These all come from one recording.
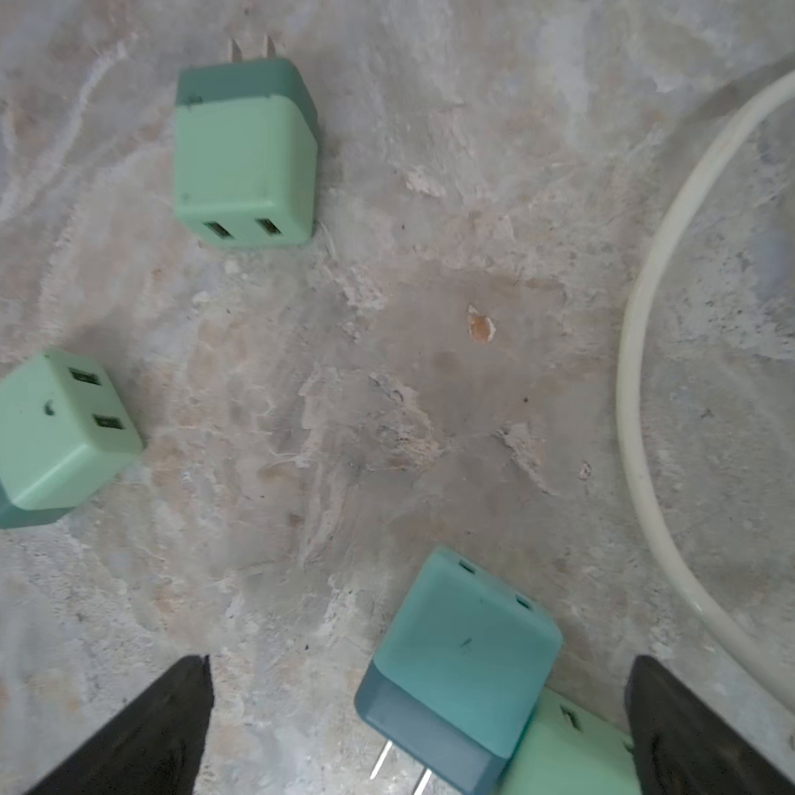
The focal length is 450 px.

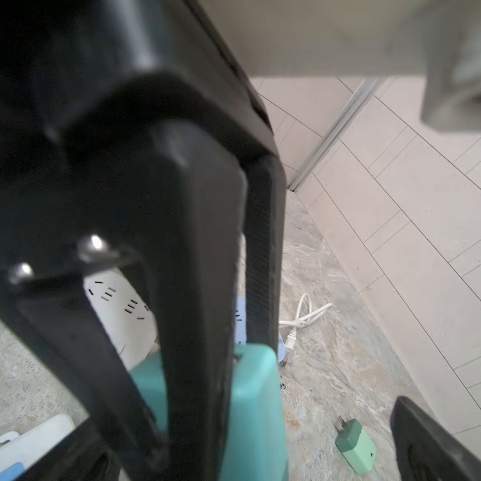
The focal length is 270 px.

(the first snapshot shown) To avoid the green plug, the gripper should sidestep right.
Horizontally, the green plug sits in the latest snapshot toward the right.
